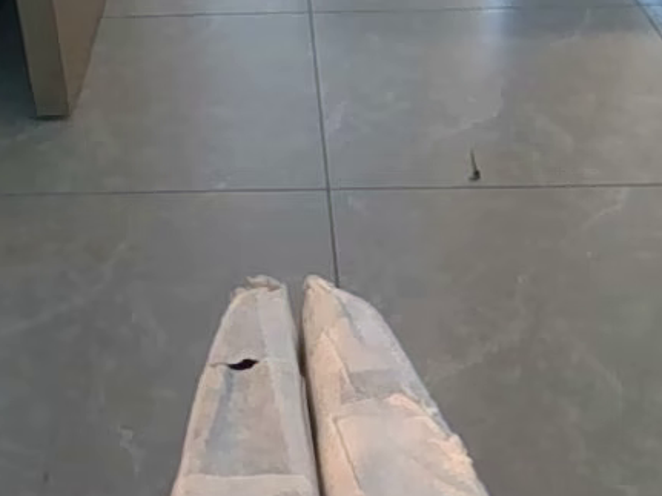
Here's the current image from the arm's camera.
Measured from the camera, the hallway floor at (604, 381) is 3.8 ft away.
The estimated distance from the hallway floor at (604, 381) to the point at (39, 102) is 3.1 ft.
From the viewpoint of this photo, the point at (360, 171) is 4.9 ft away.
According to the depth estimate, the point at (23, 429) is 3.4 ft from the camera.
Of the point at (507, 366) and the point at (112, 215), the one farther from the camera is the point at (112, 215).
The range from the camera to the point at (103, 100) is 5.4 ft.
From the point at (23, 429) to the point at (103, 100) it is 2.5 ft.
